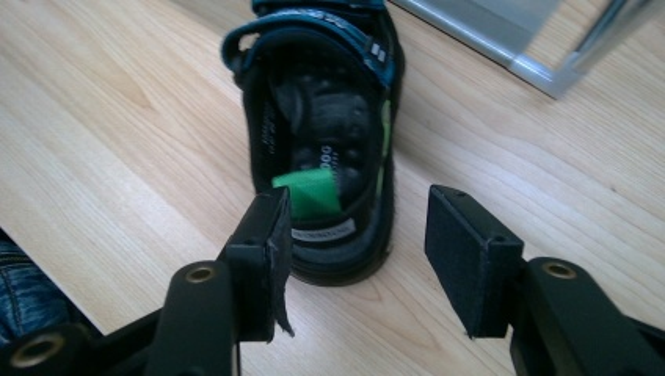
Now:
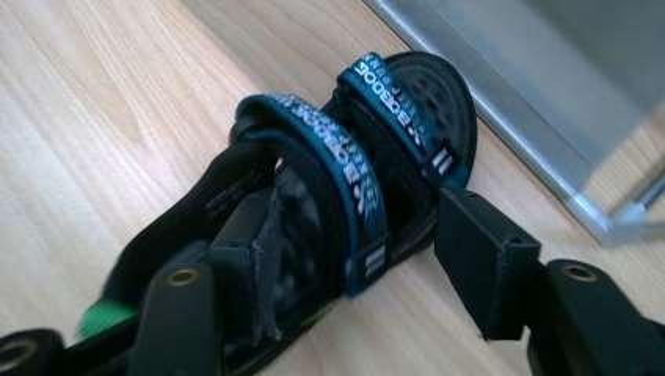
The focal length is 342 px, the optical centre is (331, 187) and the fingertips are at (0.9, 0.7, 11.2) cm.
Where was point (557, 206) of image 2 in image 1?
[504, 74]
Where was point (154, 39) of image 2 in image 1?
[145, 28]
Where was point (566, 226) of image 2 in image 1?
[517, 89]
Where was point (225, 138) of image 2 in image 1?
[217, 89]
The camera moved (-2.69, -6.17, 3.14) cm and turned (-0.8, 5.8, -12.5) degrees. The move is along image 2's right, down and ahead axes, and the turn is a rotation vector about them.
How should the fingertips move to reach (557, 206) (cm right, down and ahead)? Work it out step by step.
In image 1: (504, 74)
Lens distortion: small
With the camera's turn undone = (504, 74) rotated by (0.8, -5.8, 12.5) degrees = (483, 109)
Disparity in y = 109 - 206 = -97 px
Pixels from centre = 109 - 187 = -78 px
Depth = (focal length · move down - pixels from centre · move ahead) / disparity = (342 · (-6.17) - (-78) · 3.14) / (-97) = (-2110.14 - (-244.92)) / (-97) = -1865.22 / (-97) = 19.2 cm
Right of the camera = (x - centre x) · depth / focal length = (557 - 331) · 19.2 / 342 = 12.7 cm
Down from the camera = (y - centre y) · depth / focal length = (206 - 187) · 19.2 / 342 = 1.1 cm
From the fingertips = (right, down, depth) - fingertips = (12.7, 1.1, 19.2) - (0.9, 0.7, 11.2) = (11.8, 0.4, 8.0) cm
Between the fingers? no
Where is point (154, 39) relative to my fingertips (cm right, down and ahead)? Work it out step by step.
In image 1: (145, 28)
Lens distortion: small
With the camera's turn undone = (145, 28) rotated by (0.8, -5.8, 12.5) degrees = (139, -30)
Disparity in y = -30 - 39 = -69 px
Pixels from centre = -30 - 187 = -217 px
Depth = (focal length · move down - pixels from centre · move ahead) / disparity = (342 · (-6.17) - (-217) · 3.14) / (-69) = (-2110.14 - (-681.38)) / (-69) = -1428.76 / (-69) = 20.7 cm
Right of the camera = (x - centre x) · depth / focal length = (154 - 331) · 20.7 / 342 = -10.7 cm
Down from the camera = (y - centre y) · depth / focal length = (39 - 187) · 20.7 / 342 = -9.0 cm
From the fingertips = (right, down, depth) - fingertips = (-10.7, -9.0, 20.7) - (0.9, 0.7, 11.2) = (-11.6, -9.7, 9.5) cm
Between the fingers? no
